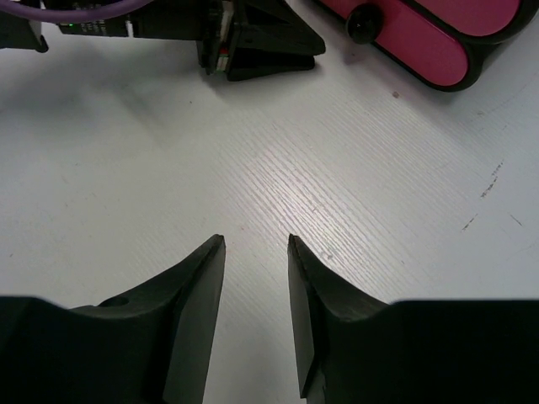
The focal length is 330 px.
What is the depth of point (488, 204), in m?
0.267
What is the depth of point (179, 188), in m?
0.288
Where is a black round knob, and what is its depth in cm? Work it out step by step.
Pixel: (365, 20)
Opposite edges: (350, 16), (380, 31)
Size in pixels = sqrt((380 - 350)^2 + (31 - 16)^2) = 34 px
Physical size: about 2.8 cm
Depth = focal length * physical size / size in pixels = 330 * 2.8 / 34 = 27.2 cm
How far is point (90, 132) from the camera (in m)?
0.307
